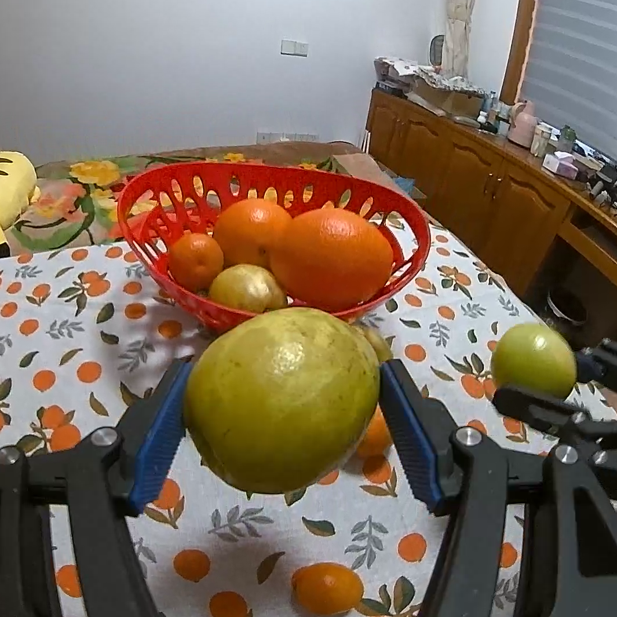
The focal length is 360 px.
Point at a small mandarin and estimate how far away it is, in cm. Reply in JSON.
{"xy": [196, 260], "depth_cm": 27.0}
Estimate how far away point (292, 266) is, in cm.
25.3
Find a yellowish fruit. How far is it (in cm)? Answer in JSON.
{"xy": [248, 288], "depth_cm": 25.0}
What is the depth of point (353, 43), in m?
1.885
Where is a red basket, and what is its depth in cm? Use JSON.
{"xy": [154, 190], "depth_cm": 29.8}
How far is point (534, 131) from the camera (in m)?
1.340
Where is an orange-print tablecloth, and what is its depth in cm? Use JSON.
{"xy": [21, 329], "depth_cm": 25.1}
